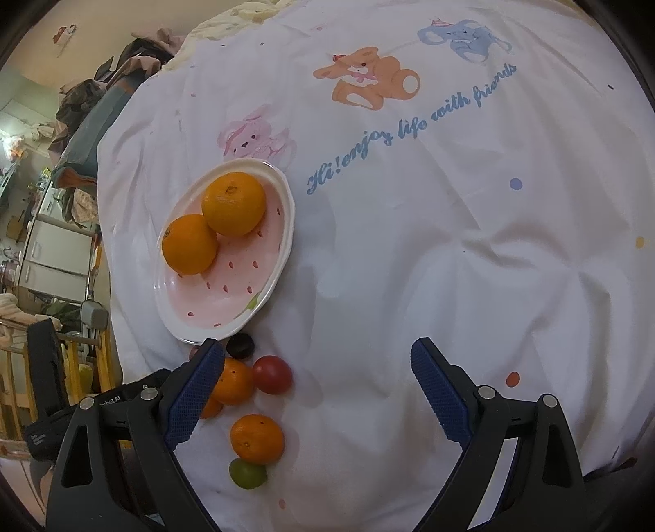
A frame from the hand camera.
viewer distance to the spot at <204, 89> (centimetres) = 34.2
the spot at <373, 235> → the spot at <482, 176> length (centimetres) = 10.1
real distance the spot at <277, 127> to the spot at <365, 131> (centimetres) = 11.5
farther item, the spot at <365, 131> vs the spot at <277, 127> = spot at <277, 127>
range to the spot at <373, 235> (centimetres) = 17.6
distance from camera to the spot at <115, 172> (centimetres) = 36.5
